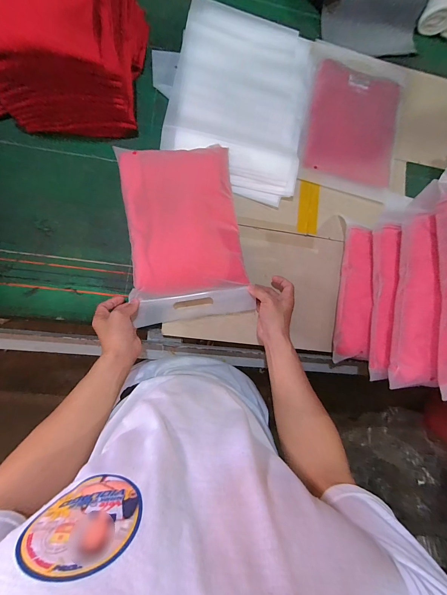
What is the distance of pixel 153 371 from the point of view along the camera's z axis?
1.632ft

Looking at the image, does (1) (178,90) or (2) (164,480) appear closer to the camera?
(2) (164,480)

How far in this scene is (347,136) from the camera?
653 millimetres

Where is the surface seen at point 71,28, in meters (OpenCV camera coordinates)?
(-0.217, -0.383, 0.382)

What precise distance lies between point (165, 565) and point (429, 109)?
1049 millimetres

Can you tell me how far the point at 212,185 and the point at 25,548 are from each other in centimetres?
52.0

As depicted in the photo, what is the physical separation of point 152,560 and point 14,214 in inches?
23.84

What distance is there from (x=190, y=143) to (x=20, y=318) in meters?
0.491

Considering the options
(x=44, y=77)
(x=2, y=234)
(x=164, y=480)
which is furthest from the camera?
(x=2, y=234)

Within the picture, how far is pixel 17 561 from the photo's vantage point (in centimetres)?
16.6

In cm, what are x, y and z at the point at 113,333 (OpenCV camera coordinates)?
(-18.0, 5.9, 43.8)

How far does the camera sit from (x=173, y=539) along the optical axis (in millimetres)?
196

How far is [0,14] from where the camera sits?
1.191 ft

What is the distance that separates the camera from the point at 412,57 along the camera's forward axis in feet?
2.449

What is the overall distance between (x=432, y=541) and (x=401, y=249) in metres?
1.655

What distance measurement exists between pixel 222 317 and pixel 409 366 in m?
0.326

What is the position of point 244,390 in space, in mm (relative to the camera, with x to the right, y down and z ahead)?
(40, 180, 519)

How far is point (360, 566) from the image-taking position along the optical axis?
0.626 ft

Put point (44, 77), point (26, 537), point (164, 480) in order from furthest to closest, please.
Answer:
point (44, 77) > point (164, 480) > point (26, 537)

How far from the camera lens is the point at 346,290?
0.585m

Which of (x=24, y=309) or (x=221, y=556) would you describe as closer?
(x=221, y=556)

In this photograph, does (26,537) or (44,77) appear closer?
(26,537)

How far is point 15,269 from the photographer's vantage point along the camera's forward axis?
51.8 centimetres
